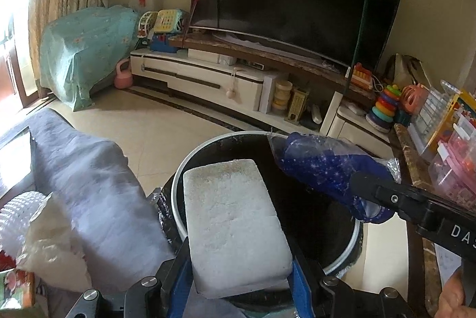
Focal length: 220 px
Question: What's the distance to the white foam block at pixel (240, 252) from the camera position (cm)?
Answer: about 10.8 centimeters

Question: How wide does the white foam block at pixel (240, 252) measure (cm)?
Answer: about 5.0 centimeters

